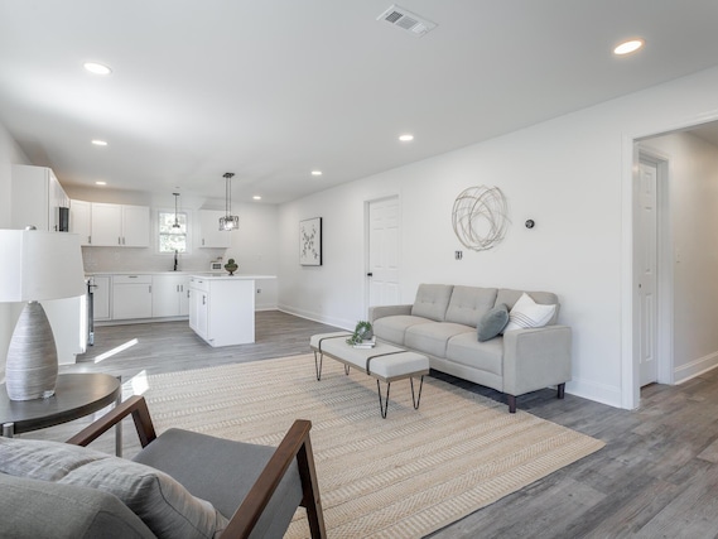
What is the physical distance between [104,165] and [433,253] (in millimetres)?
4762

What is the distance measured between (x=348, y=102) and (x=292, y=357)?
2903 mm

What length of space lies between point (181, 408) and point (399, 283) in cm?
328

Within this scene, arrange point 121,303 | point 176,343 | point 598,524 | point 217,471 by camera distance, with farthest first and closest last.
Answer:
point 121,303 → point 176,343 → point 598,524 → point 217,471

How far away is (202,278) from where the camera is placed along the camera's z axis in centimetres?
556

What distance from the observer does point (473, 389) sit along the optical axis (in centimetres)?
360

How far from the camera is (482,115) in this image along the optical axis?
141 inches

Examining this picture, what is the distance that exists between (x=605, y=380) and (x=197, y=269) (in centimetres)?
749

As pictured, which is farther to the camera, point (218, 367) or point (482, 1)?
point (218, 367)

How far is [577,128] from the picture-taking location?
3.48 meters

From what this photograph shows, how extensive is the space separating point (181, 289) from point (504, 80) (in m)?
6.71

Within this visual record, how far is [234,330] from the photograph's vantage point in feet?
17.6

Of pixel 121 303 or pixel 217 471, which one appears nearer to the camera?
pixel 217 471

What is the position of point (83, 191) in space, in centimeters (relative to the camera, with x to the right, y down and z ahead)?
(-508, -144, 717)

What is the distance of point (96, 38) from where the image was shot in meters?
2.31

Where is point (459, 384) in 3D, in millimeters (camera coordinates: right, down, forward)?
(956, 1090, 3741)

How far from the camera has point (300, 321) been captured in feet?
24.5

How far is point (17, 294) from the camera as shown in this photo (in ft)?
4.95

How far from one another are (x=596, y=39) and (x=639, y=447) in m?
2.51

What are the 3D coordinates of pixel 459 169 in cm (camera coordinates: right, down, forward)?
(118, -117, 461)

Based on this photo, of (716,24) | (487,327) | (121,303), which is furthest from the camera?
(121,303)

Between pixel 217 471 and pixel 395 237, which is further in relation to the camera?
pixel 395 237

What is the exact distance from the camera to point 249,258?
885 centimetres
